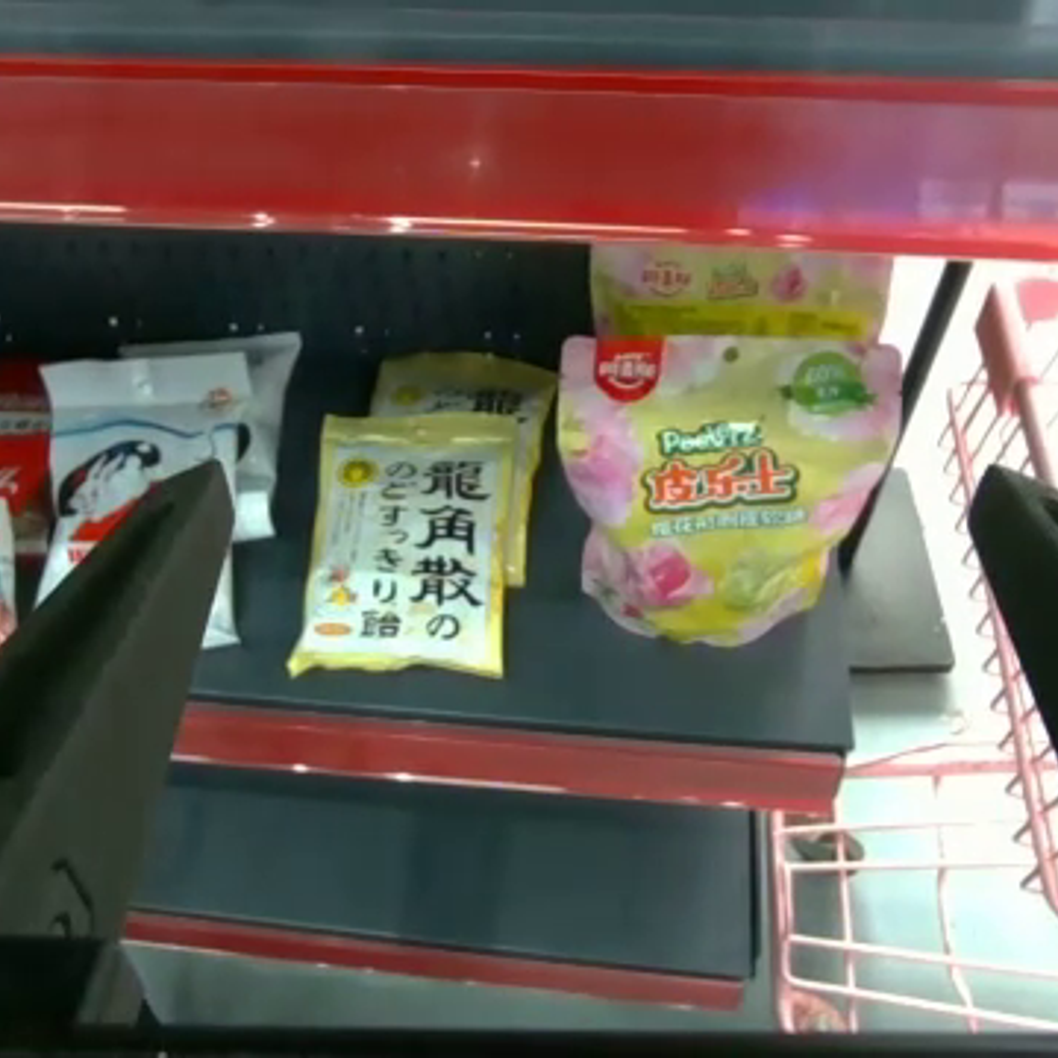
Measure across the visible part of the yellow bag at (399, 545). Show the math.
Actual size ≈ 12.4 cm
Edge pixels: (311, 540), (502, 551)
Apparent size = sqrt((502 - 311)^2 + (551 - 540)^2) = 191 px
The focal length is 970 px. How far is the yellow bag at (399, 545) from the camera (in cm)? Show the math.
Distance = focal length * actual size / apparent size = 970 * 12.4 / 191 = 63.0 cm
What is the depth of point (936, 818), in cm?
97.3
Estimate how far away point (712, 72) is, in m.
0.226
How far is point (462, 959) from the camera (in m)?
0.909
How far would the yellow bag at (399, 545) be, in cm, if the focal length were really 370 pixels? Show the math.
Distance = focal length * actual size / apparent size = 370 * 12.4 / 191 = 24.0 cm
